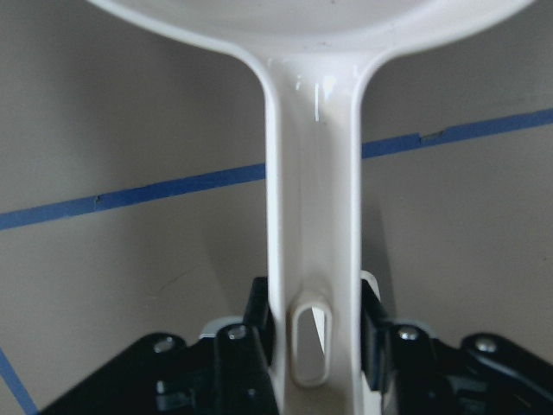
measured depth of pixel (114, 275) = 242 mm
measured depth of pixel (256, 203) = 238 mm
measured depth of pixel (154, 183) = 227 mm
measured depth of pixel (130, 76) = 203 mm
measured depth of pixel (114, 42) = 196 mm
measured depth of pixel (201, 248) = 244 mm
